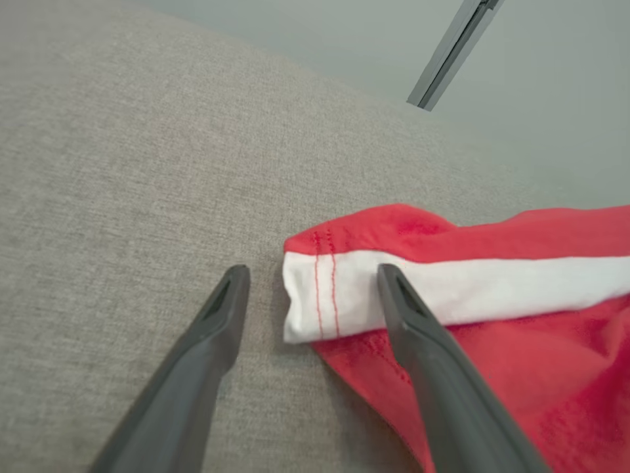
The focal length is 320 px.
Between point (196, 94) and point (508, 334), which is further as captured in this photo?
point (196, 94)

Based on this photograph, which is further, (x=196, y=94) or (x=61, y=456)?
(x=196, y=94)

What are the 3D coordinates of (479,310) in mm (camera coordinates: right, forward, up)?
(57, 112, -26)

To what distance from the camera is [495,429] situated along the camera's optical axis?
5.6 cm

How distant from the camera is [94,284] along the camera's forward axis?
4.16 inches

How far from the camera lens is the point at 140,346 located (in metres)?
0.100

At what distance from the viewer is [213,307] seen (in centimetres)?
8.6

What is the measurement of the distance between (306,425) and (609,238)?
0.499ft

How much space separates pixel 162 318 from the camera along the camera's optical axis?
0.107 metres

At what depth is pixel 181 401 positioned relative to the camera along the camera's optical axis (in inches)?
2.52

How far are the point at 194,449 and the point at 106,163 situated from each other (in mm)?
123

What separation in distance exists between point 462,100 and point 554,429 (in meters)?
0.612

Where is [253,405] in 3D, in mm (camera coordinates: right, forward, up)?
(-19, 100, -52)

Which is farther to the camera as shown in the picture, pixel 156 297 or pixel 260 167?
pixel 260 167

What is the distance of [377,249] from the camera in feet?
0.376

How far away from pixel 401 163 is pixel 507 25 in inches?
18.12

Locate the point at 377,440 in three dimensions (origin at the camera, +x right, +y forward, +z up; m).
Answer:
(0.020, 0.106, -0.067)

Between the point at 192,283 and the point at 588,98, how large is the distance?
2.525 ft

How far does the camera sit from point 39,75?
0.528ft

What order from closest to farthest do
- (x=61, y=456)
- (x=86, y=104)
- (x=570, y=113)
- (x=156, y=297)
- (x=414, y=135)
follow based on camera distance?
(x=61, y=456) → (x=156, y=297) → (x=86, y=104) → (x=414, y=135) → (x=570, y=113)

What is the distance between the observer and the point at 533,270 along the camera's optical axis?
0.122 metres

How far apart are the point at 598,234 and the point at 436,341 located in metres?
0.122

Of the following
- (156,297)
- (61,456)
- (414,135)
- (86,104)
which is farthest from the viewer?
(414,135)
